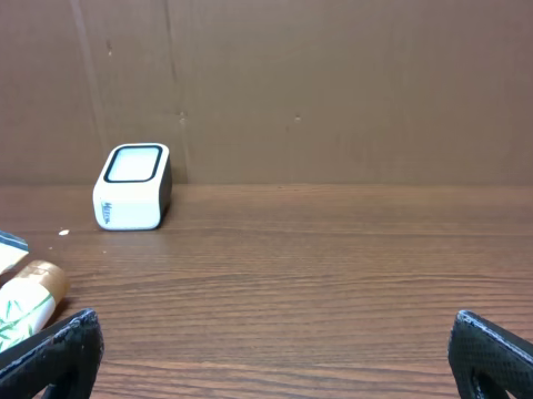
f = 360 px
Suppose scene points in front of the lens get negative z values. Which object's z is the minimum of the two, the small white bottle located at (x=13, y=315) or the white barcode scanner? The white barcode scanner.
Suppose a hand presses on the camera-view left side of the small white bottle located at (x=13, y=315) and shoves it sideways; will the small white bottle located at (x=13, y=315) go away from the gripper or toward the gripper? Toward the gripper.
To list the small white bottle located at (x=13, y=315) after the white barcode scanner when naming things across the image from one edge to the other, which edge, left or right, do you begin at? Right.
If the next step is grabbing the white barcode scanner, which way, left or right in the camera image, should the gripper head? Left.
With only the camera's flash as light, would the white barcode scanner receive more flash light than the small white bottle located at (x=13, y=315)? No.
